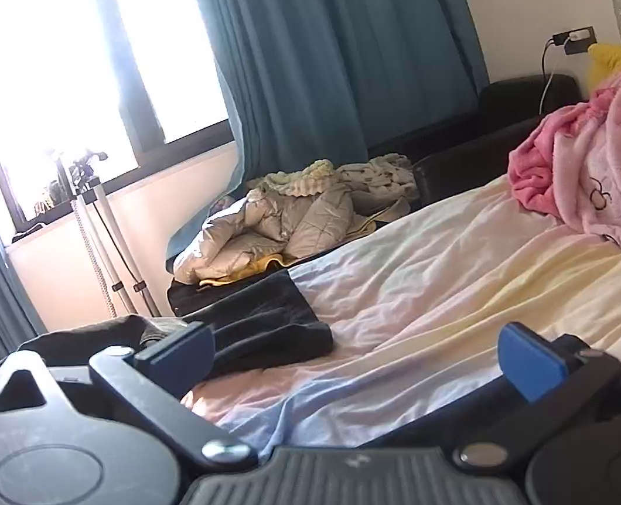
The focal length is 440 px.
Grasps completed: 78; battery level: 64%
Question: Looking at this photo, is the beige padded jacket at (272,226) or the surface at (514,243) farther from where the picture was taken? Reply in plain English.
Answer: The beige padded jacket at (272,226), it's more distant.

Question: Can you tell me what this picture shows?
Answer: A gripper's view of a bedroom, with a rumpled pastel bed, piled clothes and blankets, a tripod-like stand and a bright window with blue-teal curtains.

Question: camera to the teal curtains at (318,21) distance pls
Reply in plain English.
Answer: Estimated at 1.60 meters.

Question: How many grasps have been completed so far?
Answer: So far, 78 grasps have been completed.

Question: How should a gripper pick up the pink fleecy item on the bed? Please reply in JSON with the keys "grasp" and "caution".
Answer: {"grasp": "pinch a raised fold of the soft fabric and lift slowly", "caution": "keep it from dragging the bedding along"}

Question: What's the depth to the surface at (239,238)? Reply in plain English.
Answer: Approximately 1.36 meters.

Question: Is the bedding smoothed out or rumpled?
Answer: Rumpled

